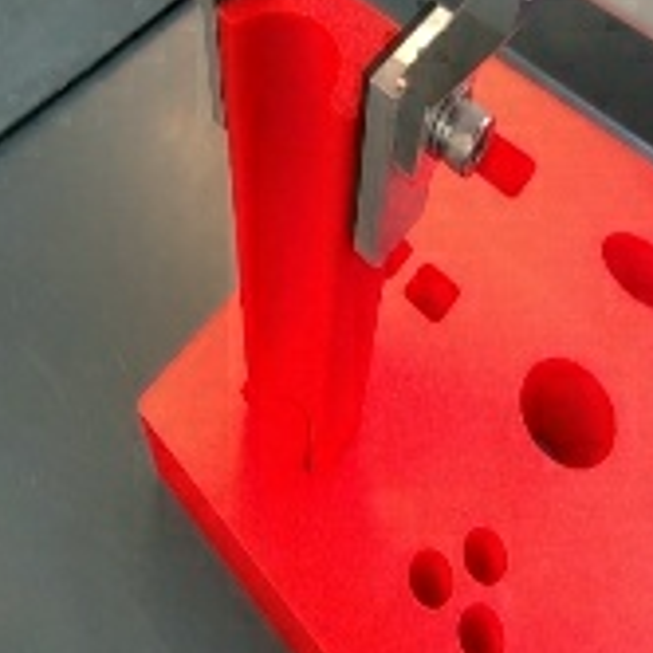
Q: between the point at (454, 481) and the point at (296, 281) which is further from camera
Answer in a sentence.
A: Looking at the point at (454, 481) and the point at (296, 281), the one further back is the point at (454, 481).
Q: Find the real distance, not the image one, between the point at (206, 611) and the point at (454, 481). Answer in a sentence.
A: The estimated distance from the point at (454, 481) to the point at (206, 611) is 10.6 cm.
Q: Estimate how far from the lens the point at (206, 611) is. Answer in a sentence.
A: From the lens, the point at (206, 611) is about 24.7 cm away.
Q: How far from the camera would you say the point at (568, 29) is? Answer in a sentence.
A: The distance between the lens and the point at (568, 29) is 37.1 cm.
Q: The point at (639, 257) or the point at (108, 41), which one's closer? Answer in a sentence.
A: In the comparison between the point at (108, 41) and the point at (639, 257), the closer to the camera is the point at (639, 257).
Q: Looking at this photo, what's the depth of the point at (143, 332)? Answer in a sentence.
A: Looking through the camera, the point at (143, 332) is about 29.7 cm away.
